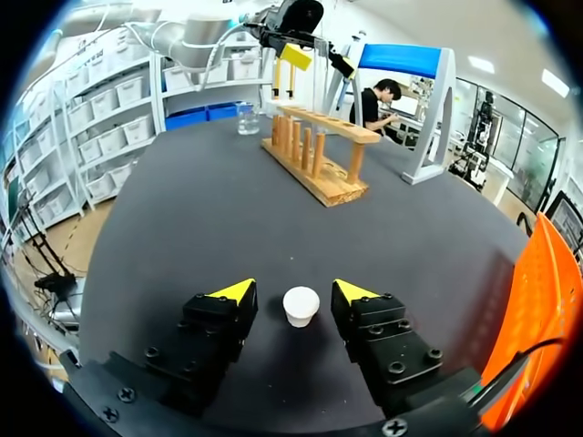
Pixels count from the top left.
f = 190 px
What's the additional depth of the spot at column 284, row 147 compared with the small smooth white stopper at column 301, row 307, in cm?
Answer:
21.3
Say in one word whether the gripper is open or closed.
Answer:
Open
Guess how far the spot at column 213, row 112 is from the lens. Measure in cm.
Answer:
148.3
The spot at column 438, row 200 is how far from the camera, in cm?
Answer:
25.0
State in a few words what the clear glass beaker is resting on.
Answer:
The dark grey table
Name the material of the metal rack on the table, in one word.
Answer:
Wood
